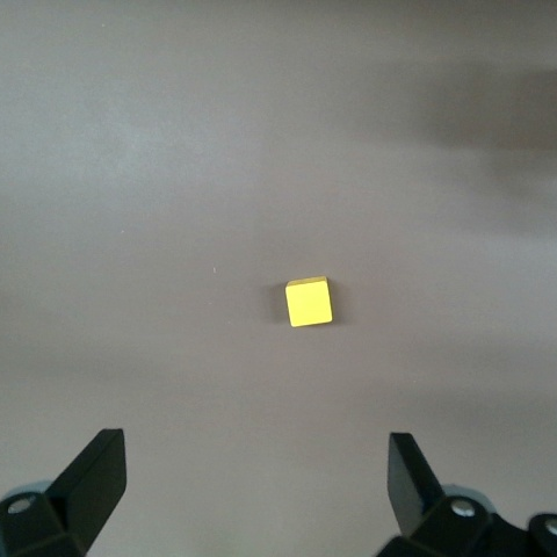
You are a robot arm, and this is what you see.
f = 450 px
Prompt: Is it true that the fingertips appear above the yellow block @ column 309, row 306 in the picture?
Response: No.

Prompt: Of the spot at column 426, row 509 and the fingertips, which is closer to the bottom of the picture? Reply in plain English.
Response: The spot at column 426, row 509 is closer to the bottom edge than the fingertips.

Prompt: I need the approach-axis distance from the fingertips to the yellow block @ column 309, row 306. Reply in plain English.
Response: To be level with the yellow block @ column 309, row 306, the gripper must still advance 14.5in.

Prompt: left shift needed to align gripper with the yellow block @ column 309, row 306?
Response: no

